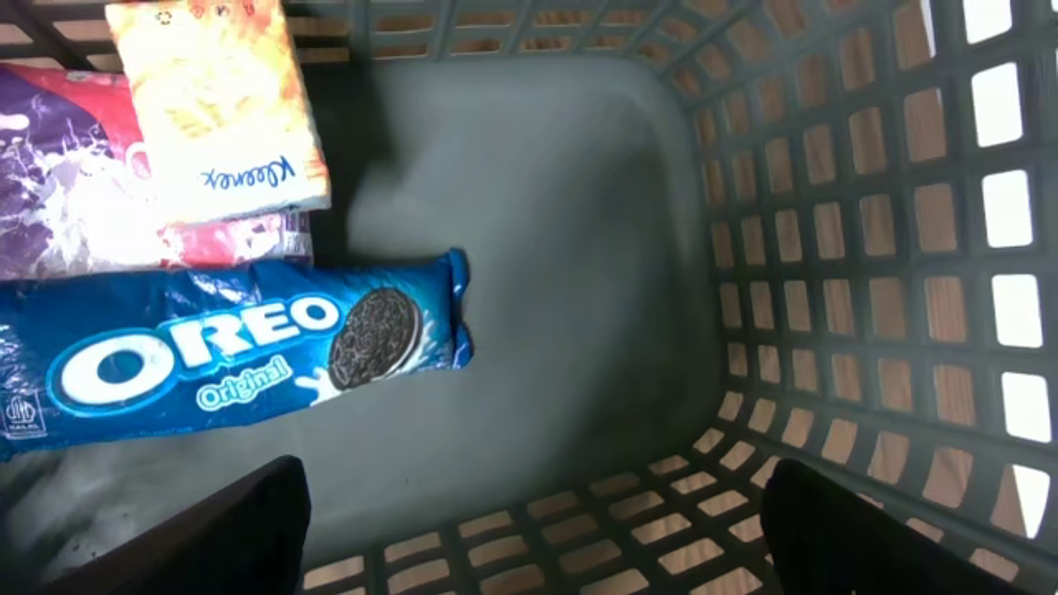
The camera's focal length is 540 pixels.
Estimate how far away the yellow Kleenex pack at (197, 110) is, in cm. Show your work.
Real size ≈ 5.2 cm
Opposite edges: (140, 127), (302, 82)
Size in the image = √((302 − 140)² + (127 − 82)²) = 168 px
Distance from the camera = focal length × real size / size in the image = 540 × 5.2 / 168 = 16.7 cm
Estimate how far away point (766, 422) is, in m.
0.29
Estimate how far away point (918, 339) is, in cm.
21.8
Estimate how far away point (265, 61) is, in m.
0.18
